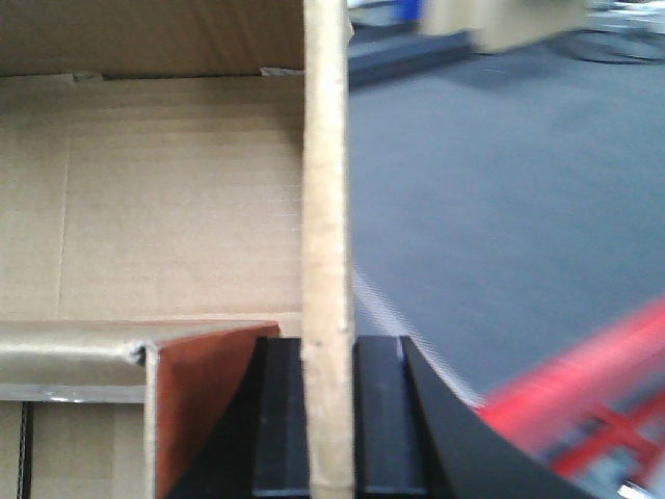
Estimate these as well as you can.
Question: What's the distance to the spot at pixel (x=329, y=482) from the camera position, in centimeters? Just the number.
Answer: 7.4

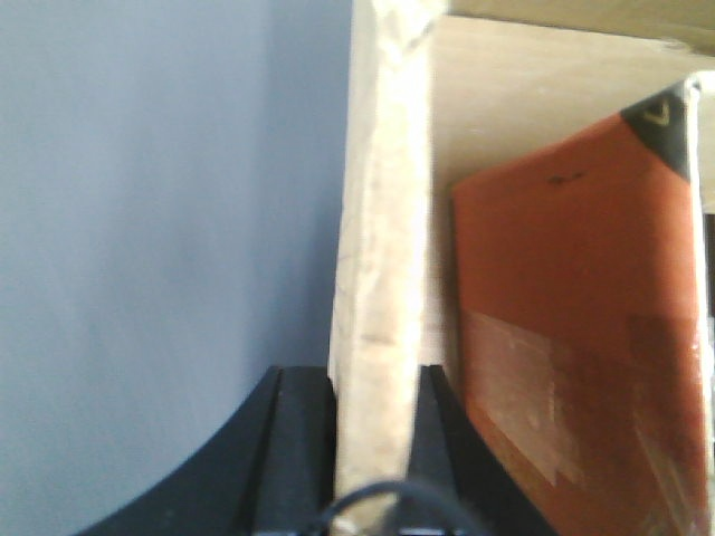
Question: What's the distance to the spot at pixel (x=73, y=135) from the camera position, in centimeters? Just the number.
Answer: 39.6

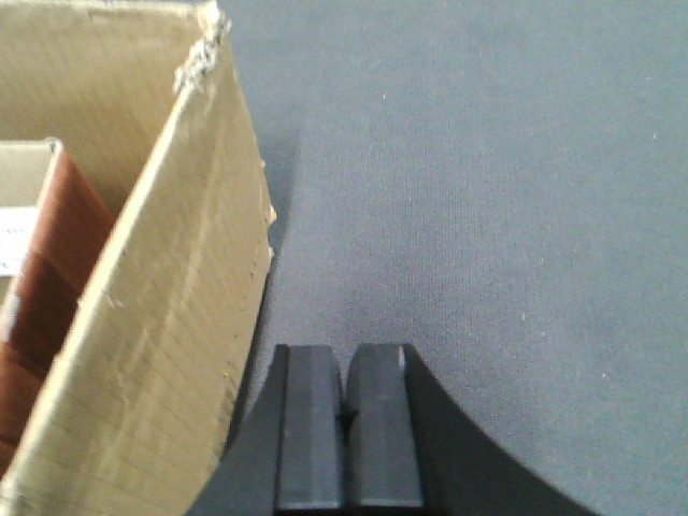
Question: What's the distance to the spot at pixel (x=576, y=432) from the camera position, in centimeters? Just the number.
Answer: 31.4

